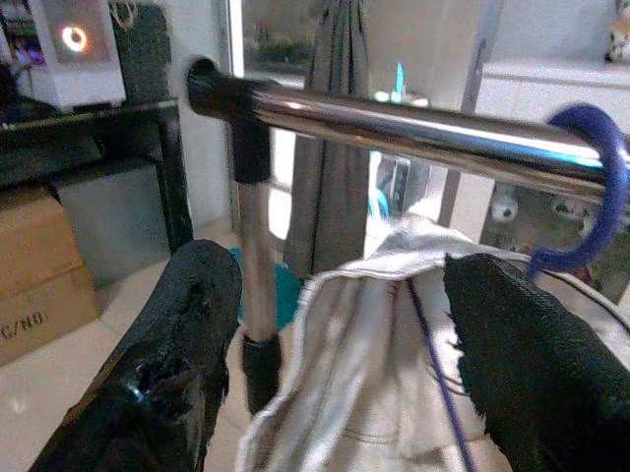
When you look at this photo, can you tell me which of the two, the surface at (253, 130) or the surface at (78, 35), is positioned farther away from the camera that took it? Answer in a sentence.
Of the surface at (253, 130) and the surface at (78, 35), the one with the larger depth is the surface at (78, 35).
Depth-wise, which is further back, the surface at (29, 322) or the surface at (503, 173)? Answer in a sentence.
Of the surface at (29, 322) and the surface at (503, 173), the one sitting further away is the surface at (29, 322).
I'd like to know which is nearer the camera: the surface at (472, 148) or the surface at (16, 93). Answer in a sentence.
Between the surface at (472, 148) and the surface at (16, 93), the one more in the foreground is the surface at (472, 148).
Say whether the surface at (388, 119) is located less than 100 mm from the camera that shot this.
no
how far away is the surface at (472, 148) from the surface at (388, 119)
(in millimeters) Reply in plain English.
Straight-line distance, the surface at (388, 119) to the surface at (472, 148): 41 mm.
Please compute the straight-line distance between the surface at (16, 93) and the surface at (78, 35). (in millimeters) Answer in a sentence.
The surface at (16, 93) and the surface at (78, 35) sit about 257 mm from each other.
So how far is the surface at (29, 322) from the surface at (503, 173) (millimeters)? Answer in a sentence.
A string stretched from the surface at (29, 322) to the surface at (503, 173) would measure 1296 mm.
